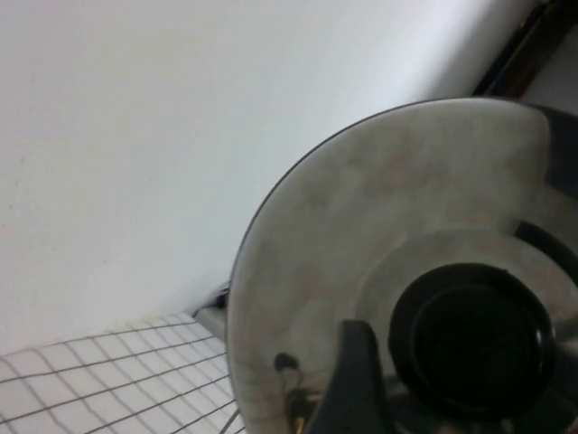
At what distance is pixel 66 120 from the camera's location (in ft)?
1.318

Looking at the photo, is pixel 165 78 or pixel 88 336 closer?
pixel 165 78

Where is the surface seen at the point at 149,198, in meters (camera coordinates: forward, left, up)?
(0.562, 0.140, 0.027)

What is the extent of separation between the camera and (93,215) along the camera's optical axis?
1.676 feet

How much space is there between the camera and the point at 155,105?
468 millimetres

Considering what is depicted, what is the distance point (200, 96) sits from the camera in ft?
1.680

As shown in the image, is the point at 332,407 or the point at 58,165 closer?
the point at 332,407

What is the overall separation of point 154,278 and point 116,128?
0.294m

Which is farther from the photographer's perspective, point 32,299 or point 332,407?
point 32,299

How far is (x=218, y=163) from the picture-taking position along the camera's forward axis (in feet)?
2.063

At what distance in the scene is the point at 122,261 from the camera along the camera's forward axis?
1.993ft

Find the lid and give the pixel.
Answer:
[361,234]

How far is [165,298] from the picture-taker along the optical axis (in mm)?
775

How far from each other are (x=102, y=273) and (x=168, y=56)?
0.262 metres

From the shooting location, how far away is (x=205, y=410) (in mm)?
725

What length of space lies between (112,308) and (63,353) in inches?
2.83

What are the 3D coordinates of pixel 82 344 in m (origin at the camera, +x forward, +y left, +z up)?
(0.681, 0.251, -0.149)

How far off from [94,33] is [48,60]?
0.036 metres
